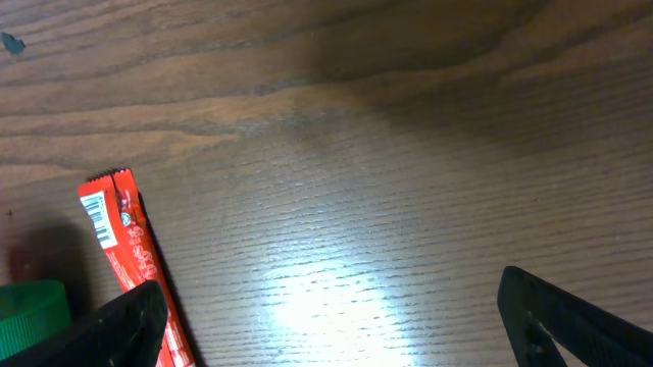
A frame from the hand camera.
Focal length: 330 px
Prompt: Less than 6.7 cm between the lens and the spot at column 626, row 203?
Response: No.

Prompt: Less than 12 cm between the lens and the spot at column 305, row 346?
Response: No.

Prompt: Less than 7.8 cm between the lens and the spot at column 308, row 61?
Response: No.

Prompt: Less than 41 cm between the lens and the spot at column 586, row 226?
Response: Yes.

Prompt: Less than 15 cm between the lens and the spot at column 112, row 316?
Response: Yes.

Prompt: Less than 30 cm between the lens and the spot at column 406, row 199?
Response: Yes.

